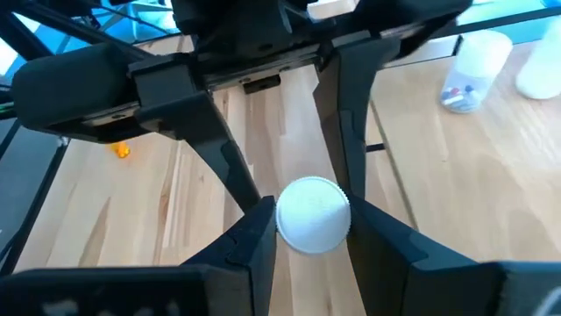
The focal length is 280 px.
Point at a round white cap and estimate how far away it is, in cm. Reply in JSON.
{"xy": [312, 203], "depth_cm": 9.7}
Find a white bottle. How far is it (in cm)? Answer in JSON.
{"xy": [538, 79], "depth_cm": 23.3}
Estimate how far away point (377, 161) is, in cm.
40.4
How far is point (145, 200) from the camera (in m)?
0.434
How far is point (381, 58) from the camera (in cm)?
14.0
